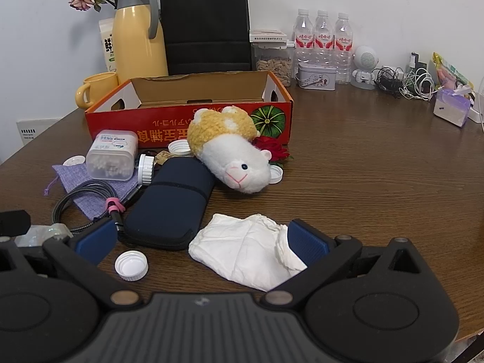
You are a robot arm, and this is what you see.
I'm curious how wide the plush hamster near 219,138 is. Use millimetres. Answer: 118 mm
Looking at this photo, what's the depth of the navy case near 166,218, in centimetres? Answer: 24.4 cm
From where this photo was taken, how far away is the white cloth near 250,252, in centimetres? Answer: 21.8 cm
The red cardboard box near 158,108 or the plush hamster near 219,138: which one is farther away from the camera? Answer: the red cardboard box
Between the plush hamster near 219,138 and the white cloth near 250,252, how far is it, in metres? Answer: 0.129 m
